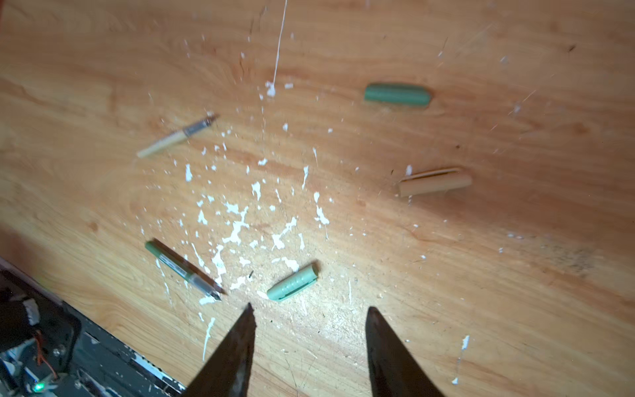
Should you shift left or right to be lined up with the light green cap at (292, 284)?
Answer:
left
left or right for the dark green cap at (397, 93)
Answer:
right
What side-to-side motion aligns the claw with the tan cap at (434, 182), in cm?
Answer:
right 11.3 centimeters
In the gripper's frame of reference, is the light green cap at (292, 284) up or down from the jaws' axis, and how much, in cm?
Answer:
down 9.8 centimeters
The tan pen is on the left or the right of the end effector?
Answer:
left
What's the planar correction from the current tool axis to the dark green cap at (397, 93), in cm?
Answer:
right 8.5 centimeters, then up 7.1 centimeters
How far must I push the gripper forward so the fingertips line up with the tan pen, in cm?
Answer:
21.4 centimeters
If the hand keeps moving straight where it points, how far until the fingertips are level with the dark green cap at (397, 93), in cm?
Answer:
16.3 centimeters
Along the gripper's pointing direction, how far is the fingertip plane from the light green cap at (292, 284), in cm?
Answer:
10.6 centimeters
